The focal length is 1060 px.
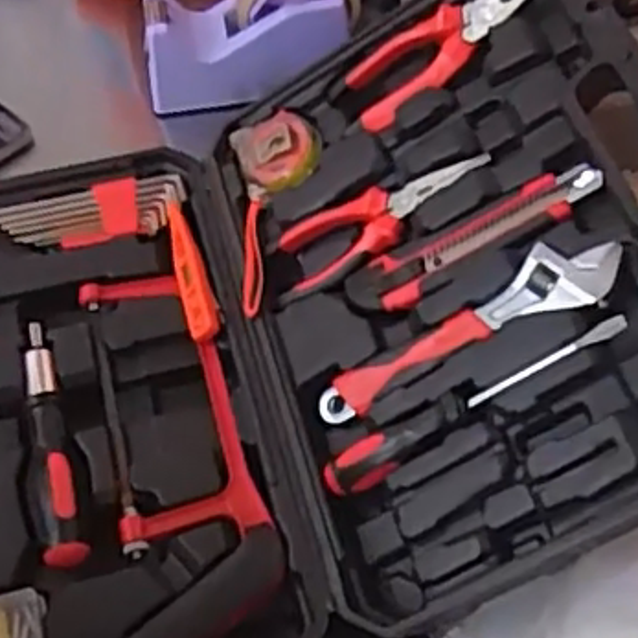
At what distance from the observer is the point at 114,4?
92.5 cm

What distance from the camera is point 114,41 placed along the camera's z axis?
945 mm

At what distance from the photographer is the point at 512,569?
52.5cm

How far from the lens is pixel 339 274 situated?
0.65 metres

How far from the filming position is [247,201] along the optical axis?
71.3 cm

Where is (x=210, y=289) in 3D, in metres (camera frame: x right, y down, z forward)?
(-0.068, -0.019, 0.667)

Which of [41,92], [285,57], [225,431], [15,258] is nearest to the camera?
[225,431]

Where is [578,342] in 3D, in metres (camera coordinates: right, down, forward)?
(0.135, 0.012, 0.550)

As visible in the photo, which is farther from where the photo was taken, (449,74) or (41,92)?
(41,92)

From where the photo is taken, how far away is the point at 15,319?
0.68 meters

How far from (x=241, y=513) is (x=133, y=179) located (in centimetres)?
26.0

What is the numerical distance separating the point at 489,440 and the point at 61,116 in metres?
0.61

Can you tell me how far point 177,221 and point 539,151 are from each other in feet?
0.80

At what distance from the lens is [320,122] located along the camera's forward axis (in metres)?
0.72

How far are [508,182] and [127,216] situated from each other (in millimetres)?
262

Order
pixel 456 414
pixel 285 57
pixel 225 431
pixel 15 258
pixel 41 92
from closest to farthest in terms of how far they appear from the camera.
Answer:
pixel 456 414 → pixel 225 431 → pixel 15 258 → pixel 285 57 → pixel 41 92

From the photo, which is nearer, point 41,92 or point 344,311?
point 344,311

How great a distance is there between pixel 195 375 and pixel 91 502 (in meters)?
0.10

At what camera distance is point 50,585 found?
0.58 m

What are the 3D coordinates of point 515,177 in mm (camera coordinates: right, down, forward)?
(115, -83, 613)

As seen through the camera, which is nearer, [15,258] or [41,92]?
[15,258]

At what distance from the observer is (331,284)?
65.1 centimetres

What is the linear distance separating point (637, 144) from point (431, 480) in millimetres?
307
